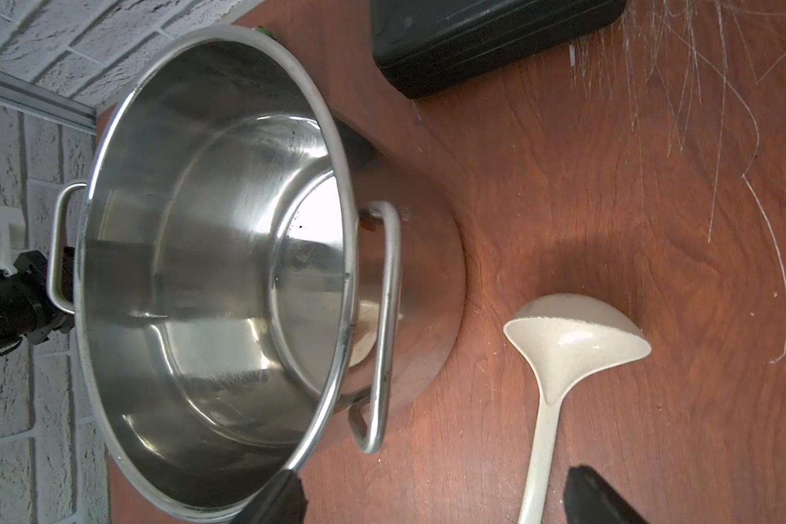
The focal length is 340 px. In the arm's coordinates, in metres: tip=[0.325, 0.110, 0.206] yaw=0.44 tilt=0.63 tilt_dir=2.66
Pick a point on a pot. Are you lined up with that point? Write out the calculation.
Pot: at (257, 228)
Going straight down, the gripper lands at: (533, 376)
Offset right in the picture ≈ -0.278 m
Offset up in the picture ≈ 0.122 m
Picture right, in the arm's axes = (cos(yaw), sin(yaw)) = (cos(0.44), sin(0.44)) = (0.905, 0.426)
Picture up, in the arm's axes = (-sin(yaw), cos(yaw)) = (-0.426, 0.905)
Move = offset right · picture right + offset up · picture up = -0.278 · (0.905, 0.426) + 0.122 · (-0.426, 0.905) = (-0.304, -0.008) m
New position = tip + move = (0.325, 0.110) + (-0.304, -0.008) = (0.021, 0.102) m
Distance to move = √((-0.304)² + (-0.008)²) = 0.304 m
Lined up (within 0.02 m)? 0.304 ≥ 0.02, so no
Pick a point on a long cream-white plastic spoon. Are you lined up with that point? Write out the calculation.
Long cream-white plastic spoon: at (569, 333)
Going straight down, the gripper lands at: (533, 376)
Offset right in the picture ≈ 0.027 m
Offset up in the picture ≈ 0.032 m
Picture right, in the arm's axes = (cos(yaw), sin(yaw)) = (cos(0.44), sin(0.44)) = (0.905, 0.426)
Picture up, in the arm's axes = (-sin(yaw), cos(yaw)) = (-0.426, 0.905)
Move = offset right · picture right + offset up · picture up = 0.027 · (0.905, 0.426) + 0.032 · (-0.426, 0.905) = (0.011, 0.040) m
New position = tip + move = (0.325, 0.110) + (0.011, 0.040) = (0.336, 0.150) m
Distance to move = √(0.011² + 0.040²) = 0.041 m
Lined up (within 0.02 m)? 0.041 ≥ 0.02, so no
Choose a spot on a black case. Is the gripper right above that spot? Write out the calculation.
Black case: at (441, 41)
Going straight down, the gripper lands at: (533, 376)
Offset right in the picture ≈ -0.062 m
Offset up in the picture ≈ 0.234 m
Picture right, in the arm's axes = (cos(yaw), sin(yaw)) = (cos(0.44), sin(0.44)) = (0.905, 0.426)
Picture up, in the arm's axes = (-sin(yaw), cos(yaw)) = (-0.426, 0.905)
Move = offset right · picture right + offset up · picture up = -0.062 · (0.905, 0.426) + 0.234 · (-0.426, 0.905) = (-0.156, 0.185) m
New position = tip + move = (0.325, 0.110) + (-0.156, 0.185) = (0.169, 0.295) m
Distance to move = √((-0.156)² + 0.185²) = 0.242 m
Lined up (within 0.02 m)? 0.242 ≥ 0.02, so no
